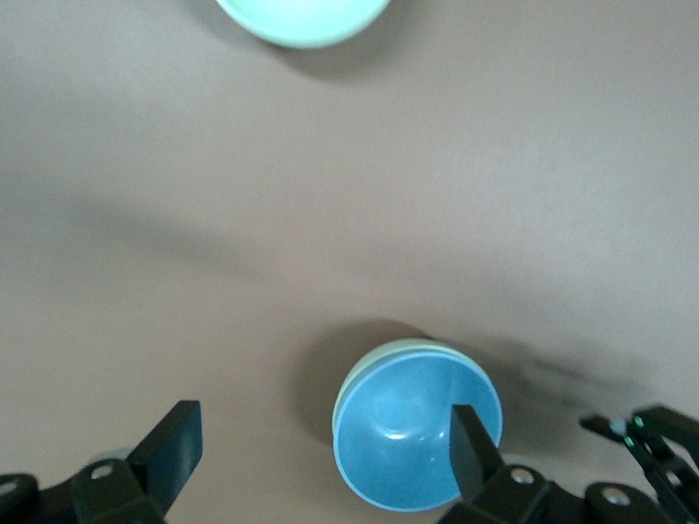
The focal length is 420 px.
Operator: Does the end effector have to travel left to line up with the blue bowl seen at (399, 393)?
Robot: No.
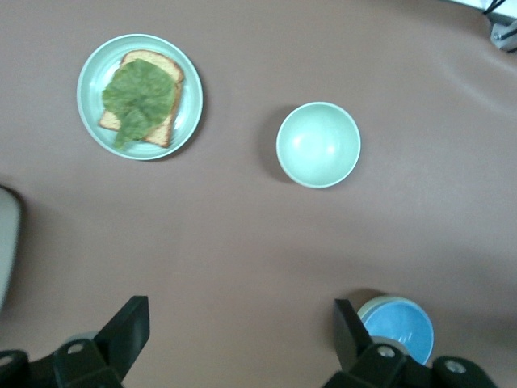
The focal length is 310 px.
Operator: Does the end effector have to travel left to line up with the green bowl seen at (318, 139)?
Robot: No.
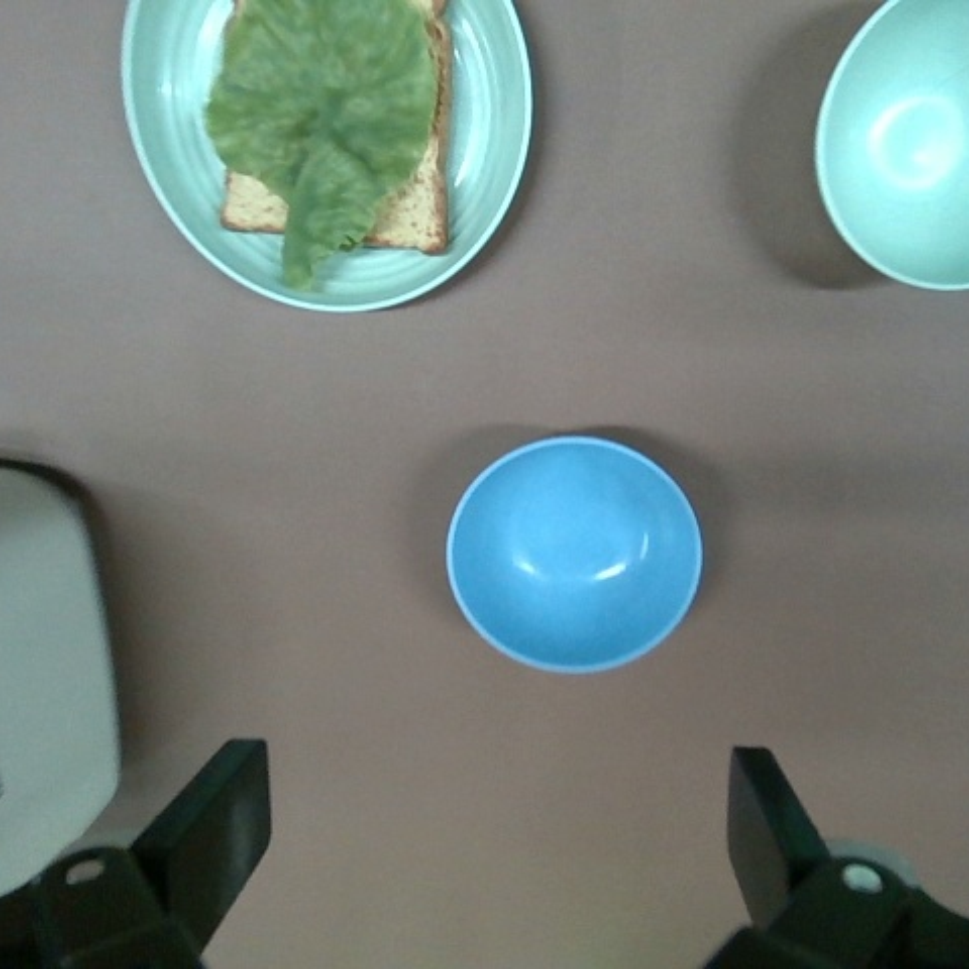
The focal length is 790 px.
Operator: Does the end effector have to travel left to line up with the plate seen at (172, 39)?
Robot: Yes.
